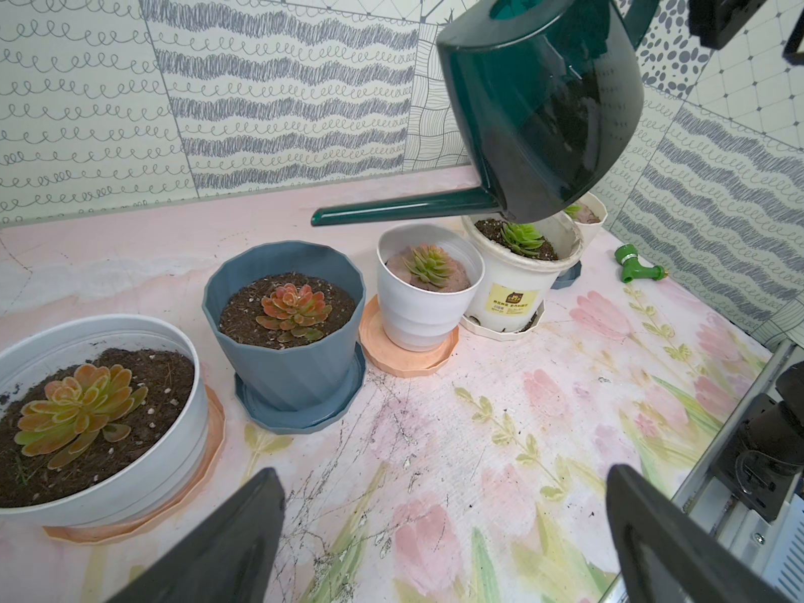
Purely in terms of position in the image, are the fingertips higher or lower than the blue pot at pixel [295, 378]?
lower

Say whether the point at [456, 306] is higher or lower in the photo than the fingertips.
higher

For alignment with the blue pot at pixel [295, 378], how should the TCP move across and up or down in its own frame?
left 131 mm, down 108 mm

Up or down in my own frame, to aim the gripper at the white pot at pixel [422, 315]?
down

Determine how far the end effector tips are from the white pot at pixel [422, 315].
approx 281 mm

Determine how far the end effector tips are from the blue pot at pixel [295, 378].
approx 241 mm

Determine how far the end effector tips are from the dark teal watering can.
approx 228 mm

